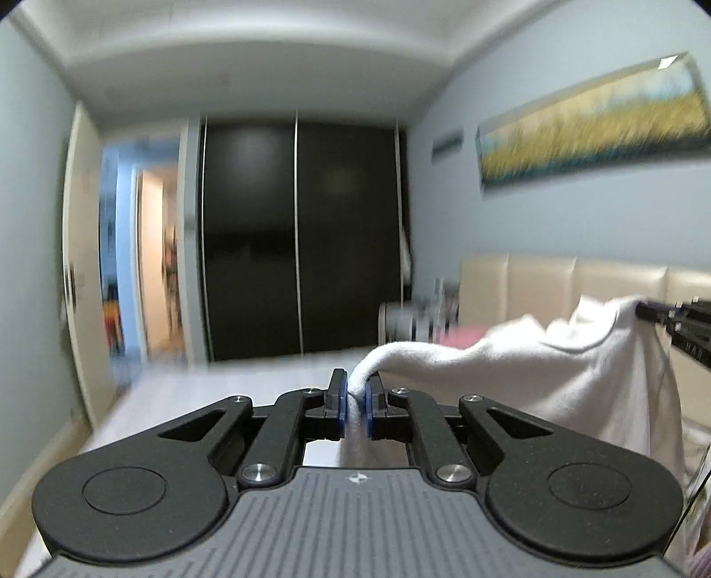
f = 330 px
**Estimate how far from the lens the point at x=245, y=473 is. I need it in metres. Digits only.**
0.06

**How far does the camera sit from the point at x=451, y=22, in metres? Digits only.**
1.59

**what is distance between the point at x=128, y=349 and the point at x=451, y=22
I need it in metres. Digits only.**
4.10

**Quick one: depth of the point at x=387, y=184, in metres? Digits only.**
2.69

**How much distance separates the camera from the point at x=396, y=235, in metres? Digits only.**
2.78

